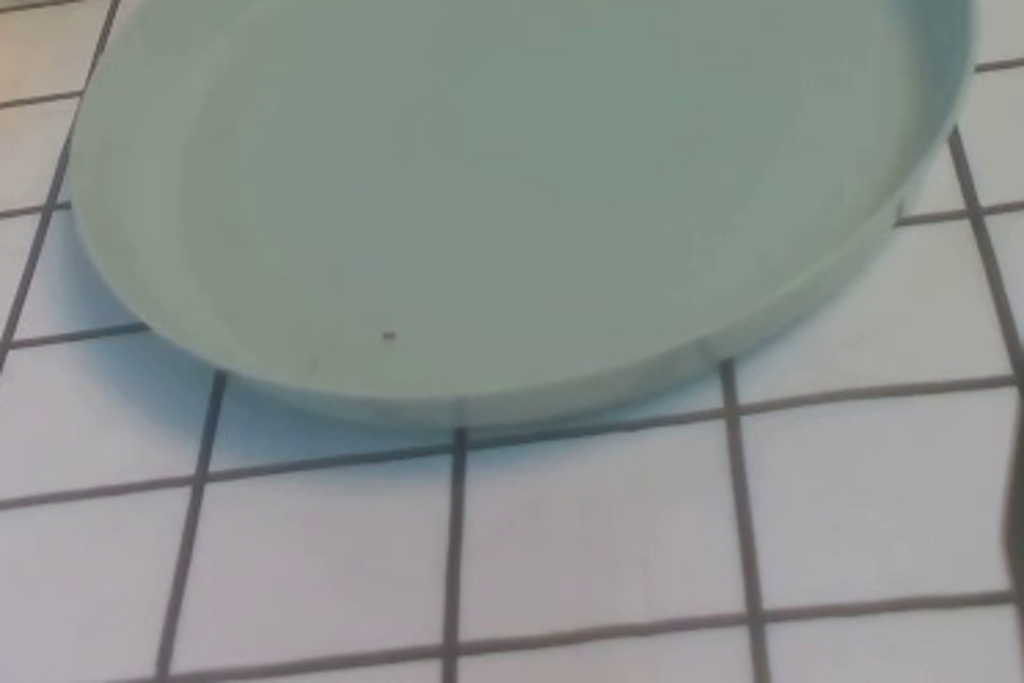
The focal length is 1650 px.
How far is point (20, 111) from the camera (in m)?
0.385
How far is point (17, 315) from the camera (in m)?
0.333
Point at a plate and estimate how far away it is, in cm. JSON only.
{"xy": [540, 100], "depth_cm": 34.4}
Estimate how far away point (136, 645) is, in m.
0.268
